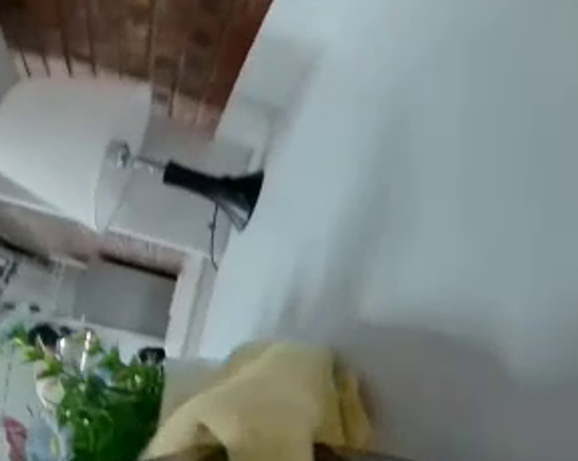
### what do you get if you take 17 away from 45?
45 minus 17 is 28.

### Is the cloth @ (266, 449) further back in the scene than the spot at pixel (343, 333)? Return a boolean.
false

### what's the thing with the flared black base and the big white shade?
a table lamp

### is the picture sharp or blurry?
pretty blurry

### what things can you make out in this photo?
a lamp, a yellow cloth, a leafy plant with flowers, a white surface, a brick wall

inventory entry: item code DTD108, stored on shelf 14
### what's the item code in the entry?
the item code is DTD108.

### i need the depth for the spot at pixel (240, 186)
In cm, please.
~44.6 cm

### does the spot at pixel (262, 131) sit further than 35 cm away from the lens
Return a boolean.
true

